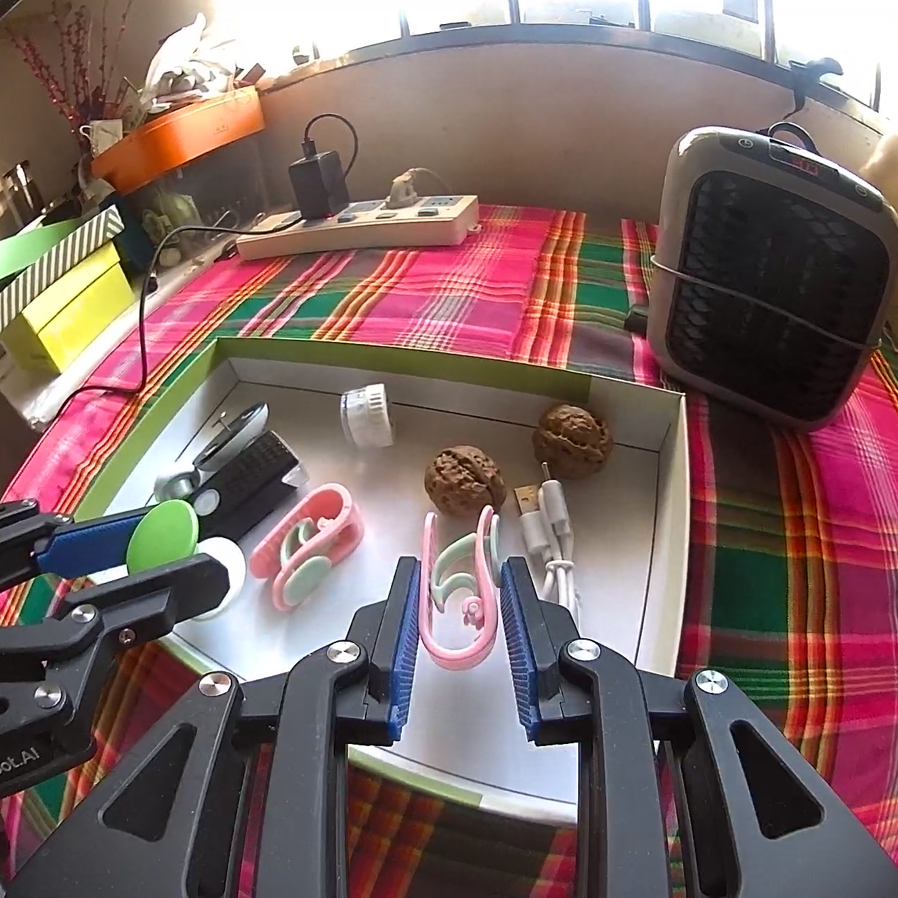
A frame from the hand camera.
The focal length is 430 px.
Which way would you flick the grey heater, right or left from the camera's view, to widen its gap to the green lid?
right

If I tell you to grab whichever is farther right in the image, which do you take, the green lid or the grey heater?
the grey heater

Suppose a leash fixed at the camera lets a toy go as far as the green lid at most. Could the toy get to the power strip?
no

